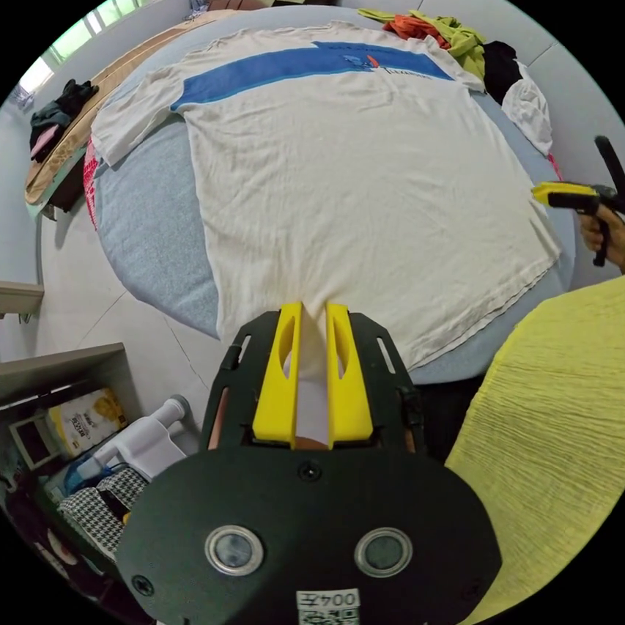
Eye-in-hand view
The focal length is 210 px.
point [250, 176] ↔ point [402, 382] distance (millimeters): 227
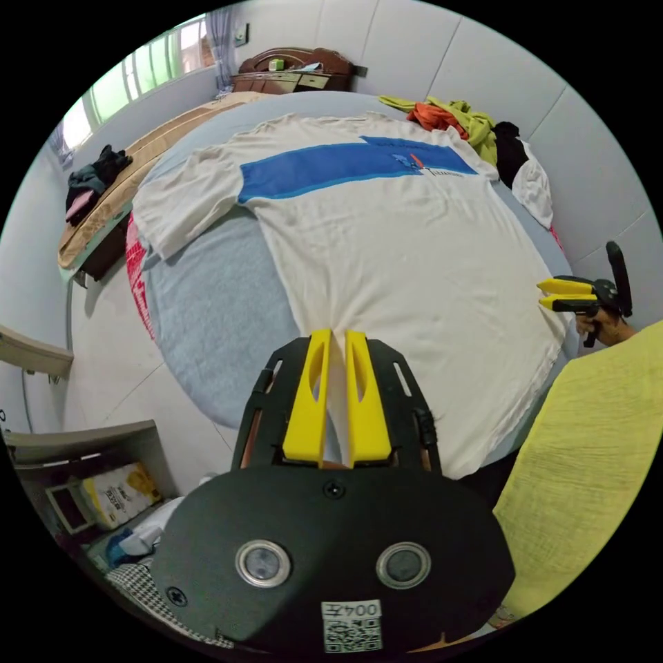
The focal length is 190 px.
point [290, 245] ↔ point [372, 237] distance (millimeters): 101
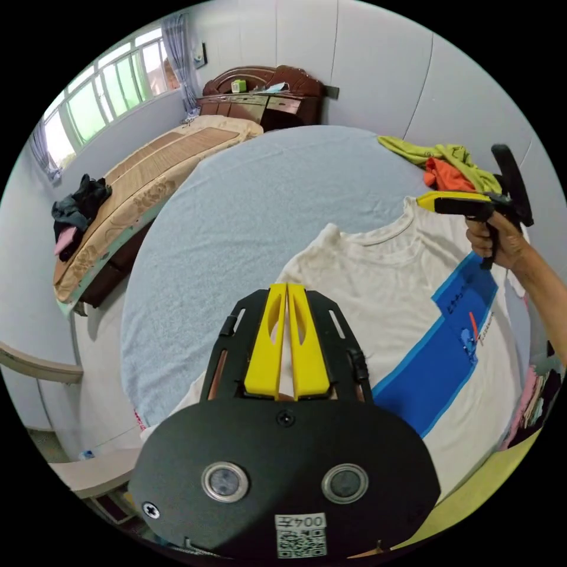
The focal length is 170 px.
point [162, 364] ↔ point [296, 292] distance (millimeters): 213
